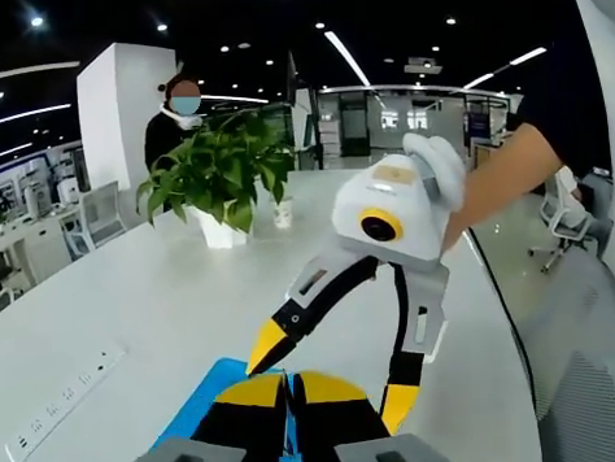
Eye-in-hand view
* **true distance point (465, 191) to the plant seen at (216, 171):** 0.496 meters
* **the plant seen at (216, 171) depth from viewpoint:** 0.542 meters
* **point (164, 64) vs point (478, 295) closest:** Point (478, 295)
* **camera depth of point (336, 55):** 4.318 meters
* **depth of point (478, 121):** 4.830 meters
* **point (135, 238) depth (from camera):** 0.863 meters
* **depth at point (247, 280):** 0.526 meters
